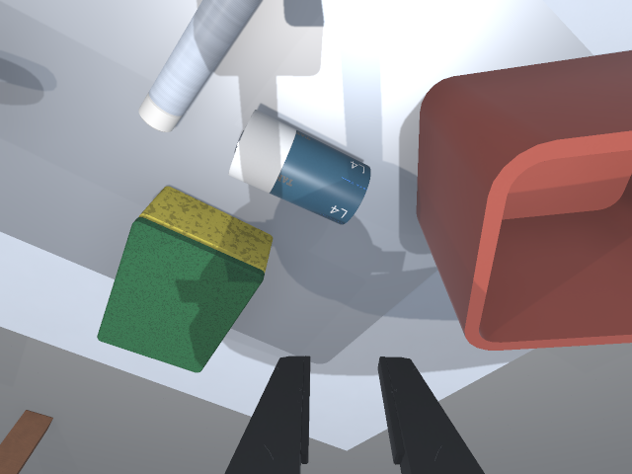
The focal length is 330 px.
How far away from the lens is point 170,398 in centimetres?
191.0

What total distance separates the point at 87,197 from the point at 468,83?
0.690 feet

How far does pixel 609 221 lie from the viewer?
0.580 ft

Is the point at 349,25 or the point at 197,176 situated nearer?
the point at 349,25

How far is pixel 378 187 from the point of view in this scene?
0.185 meters

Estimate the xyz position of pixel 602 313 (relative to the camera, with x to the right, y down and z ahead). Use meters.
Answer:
(0.115, 0.031, 0.132)

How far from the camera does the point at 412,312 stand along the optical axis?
244 millimetres

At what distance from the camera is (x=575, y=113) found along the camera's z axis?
3.74 inches

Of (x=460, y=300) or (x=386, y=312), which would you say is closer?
(x=460, y=300)

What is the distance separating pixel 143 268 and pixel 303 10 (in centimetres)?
14.4

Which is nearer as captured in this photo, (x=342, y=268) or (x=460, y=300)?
(x=460, y=300)

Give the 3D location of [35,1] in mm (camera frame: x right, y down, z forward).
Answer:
(-119, -100, 140)

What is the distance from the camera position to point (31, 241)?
216mm

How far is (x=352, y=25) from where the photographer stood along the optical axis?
14.1 centimetres

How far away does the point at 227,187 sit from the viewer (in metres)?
0.188

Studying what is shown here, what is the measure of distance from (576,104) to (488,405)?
2.186 metres

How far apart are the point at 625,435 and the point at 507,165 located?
2.904 m
